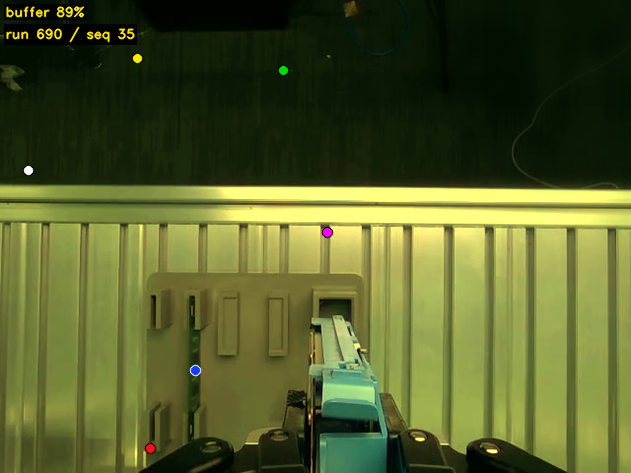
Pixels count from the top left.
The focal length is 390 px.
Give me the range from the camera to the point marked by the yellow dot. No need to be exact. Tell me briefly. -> Roughly 48 inches.
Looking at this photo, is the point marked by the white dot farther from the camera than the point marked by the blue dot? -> Yes.
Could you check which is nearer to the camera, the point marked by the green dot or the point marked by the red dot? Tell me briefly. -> It's the point marked by the red dot.
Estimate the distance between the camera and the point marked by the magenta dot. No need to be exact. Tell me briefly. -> 15 inches.
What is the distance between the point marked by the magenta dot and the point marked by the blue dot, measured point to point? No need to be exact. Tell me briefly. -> roughly 7 inches
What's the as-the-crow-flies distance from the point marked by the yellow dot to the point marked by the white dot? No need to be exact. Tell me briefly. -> About 20 inches.
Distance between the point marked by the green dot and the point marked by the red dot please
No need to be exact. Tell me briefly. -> 44 inches or so.
